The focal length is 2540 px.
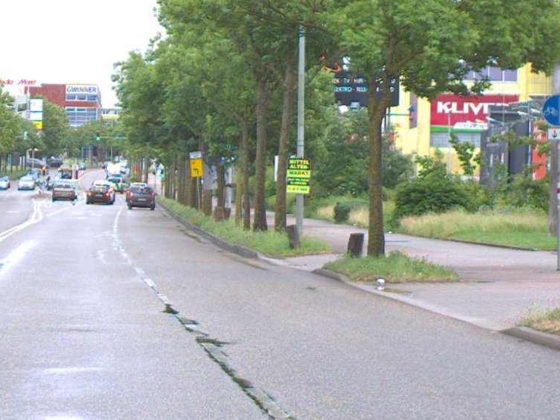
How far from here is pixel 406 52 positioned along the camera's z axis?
42.9 metres

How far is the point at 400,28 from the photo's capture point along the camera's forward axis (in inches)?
1691

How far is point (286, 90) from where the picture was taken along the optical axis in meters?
74.3

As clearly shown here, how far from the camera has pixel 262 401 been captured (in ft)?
59.1

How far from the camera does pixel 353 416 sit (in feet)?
55.1

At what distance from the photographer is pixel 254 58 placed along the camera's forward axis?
248 ft

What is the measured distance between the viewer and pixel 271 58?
74242mm

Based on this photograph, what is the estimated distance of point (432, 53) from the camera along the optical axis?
45.3m

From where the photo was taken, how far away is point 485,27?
4255cm
